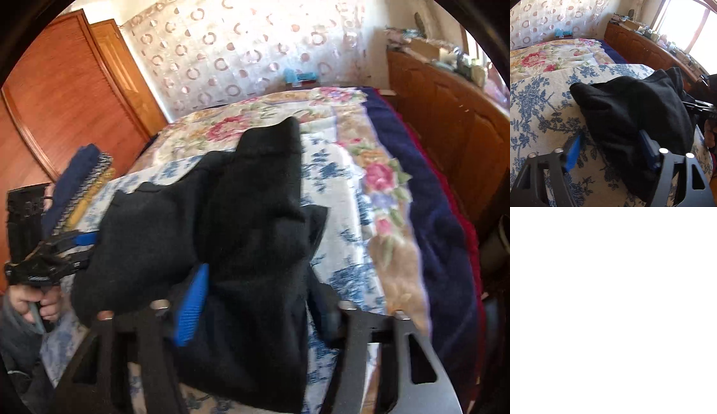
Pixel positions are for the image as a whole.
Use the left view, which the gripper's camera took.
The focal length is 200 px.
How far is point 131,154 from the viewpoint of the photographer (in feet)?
3.51

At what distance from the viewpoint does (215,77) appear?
1.42m

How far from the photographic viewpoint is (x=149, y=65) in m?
1.27

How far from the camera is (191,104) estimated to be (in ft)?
5.46

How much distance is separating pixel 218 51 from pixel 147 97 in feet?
2.77

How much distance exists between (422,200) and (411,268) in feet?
0.77

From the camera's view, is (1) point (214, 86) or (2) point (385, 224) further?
(1) point (214, 86)

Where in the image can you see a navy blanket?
(430, 207)

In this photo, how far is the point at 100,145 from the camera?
2.682ft

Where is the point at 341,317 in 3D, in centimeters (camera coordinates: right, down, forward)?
(3.4, 4.0, 6.6)

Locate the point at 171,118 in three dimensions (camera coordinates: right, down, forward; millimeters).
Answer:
(-918, -1064, 1795)

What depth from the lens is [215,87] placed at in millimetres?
1501

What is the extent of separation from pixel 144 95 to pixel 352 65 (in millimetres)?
1925

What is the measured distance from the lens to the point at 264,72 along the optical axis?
4.462 ft

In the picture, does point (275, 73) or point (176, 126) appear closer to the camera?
point (176, 126)

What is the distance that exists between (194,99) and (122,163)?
3.428 ft

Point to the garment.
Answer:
(243, 203)

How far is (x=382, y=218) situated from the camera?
42.8 cm

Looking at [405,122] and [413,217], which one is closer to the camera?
[413,217]
